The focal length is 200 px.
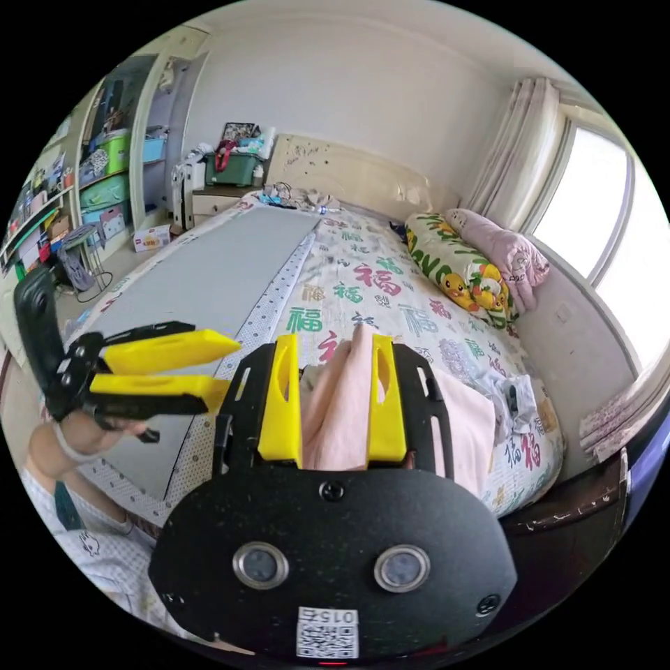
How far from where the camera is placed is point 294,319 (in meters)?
0.59

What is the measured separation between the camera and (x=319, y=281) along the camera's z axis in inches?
29.73

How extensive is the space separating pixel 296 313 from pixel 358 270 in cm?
45.7

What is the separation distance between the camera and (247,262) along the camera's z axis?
68.9 centimetres

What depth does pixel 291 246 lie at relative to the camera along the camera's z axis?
0.88m

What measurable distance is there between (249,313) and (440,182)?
260.3cm

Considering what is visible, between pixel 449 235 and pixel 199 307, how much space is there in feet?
5.16

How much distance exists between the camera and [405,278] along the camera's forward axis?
1.04 metres

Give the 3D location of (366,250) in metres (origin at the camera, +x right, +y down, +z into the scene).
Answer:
(0.186, -0.544, 1.131)

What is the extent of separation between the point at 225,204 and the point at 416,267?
1.75 metres

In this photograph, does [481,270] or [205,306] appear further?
[481,270]

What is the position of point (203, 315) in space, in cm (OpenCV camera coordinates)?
(-36.8, -6.7, 47.0)

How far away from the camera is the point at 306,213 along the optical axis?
138.0 centimetres

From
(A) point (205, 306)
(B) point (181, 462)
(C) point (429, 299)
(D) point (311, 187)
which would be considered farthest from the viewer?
(D) point (311, 187)

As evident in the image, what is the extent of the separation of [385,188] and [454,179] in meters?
0.92

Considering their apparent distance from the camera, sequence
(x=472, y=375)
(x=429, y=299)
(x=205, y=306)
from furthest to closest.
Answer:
(x=429, y=299) > (x=472, y=375) > (x=205, y=306)

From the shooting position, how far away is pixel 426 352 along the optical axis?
26.83 inches

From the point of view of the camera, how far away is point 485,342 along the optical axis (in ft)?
2.93

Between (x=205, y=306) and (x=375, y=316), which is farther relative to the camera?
(x=375, y=316)

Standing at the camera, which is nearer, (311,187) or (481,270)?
(481,270)

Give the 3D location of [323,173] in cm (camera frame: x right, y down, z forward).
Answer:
(-13.8, -176.2, 165.1)

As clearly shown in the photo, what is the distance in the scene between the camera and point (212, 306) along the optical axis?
0.50 metres

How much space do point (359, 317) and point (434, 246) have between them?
955mm
